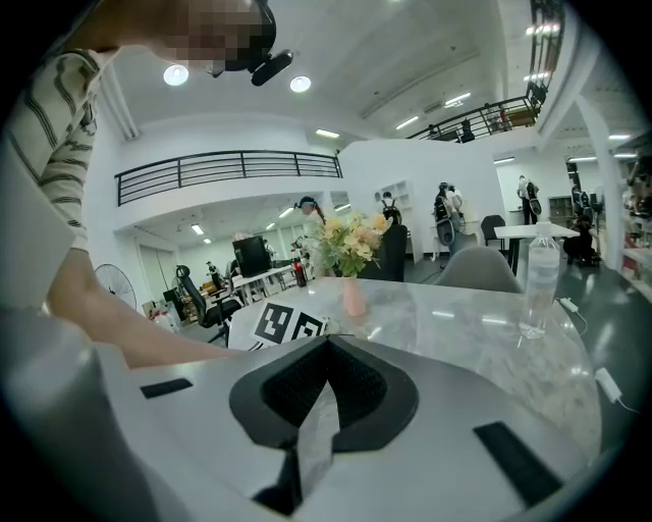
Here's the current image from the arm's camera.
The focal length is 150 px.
Give me the range from the camera to the spot at pixel (347, 173). Round it.
The spot at pixel (347, 173) sits about 14 feet away.

From this vantage point, how far off is the spot at pixel (437, 245)? Round it.
It's roughly 10 feet from the lens.

How much distance separates the camera from the spot at pixel (345, 128)? Round it.
Close to 15 feet.

